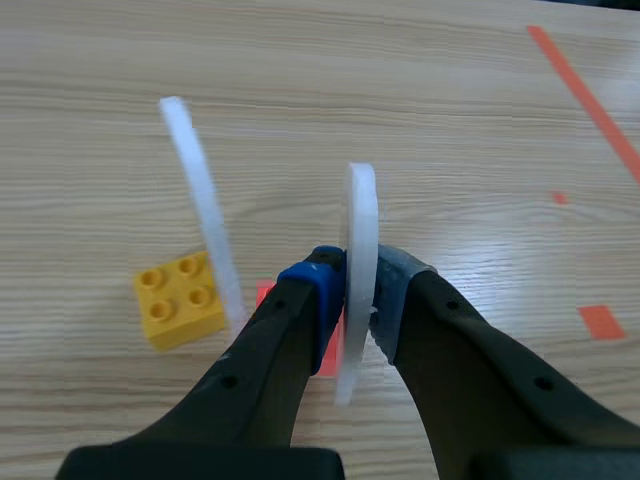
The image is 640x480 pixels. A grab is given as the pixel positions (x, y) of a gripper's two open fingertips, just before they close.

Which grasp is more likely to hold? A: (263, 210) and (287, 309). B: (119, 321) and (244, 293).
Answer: B

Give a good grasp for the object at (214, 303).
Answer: [[119, 323], [243, 290]]

